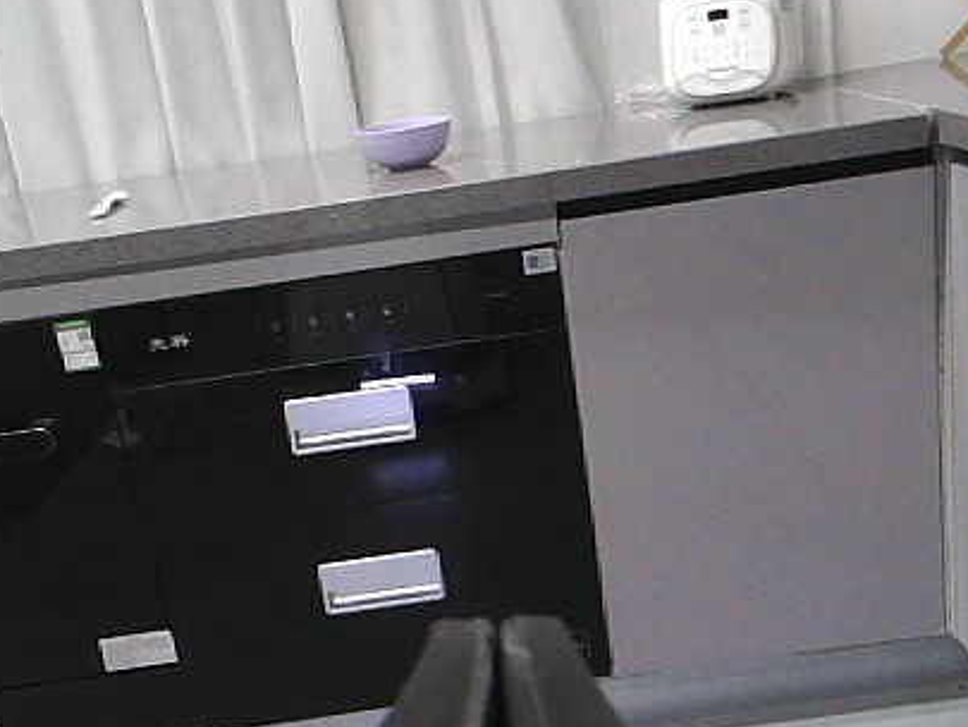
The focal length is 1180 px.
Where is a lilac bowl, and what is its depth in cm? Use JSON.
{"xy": [412, 142], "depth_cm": 157.4}
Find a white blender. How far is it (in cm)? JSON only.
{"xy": [730, 17], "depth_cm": 171.0}
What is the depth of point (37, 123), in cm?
202.0
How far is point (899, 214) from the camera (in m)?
1.449
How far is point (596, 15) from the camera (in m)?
2.002
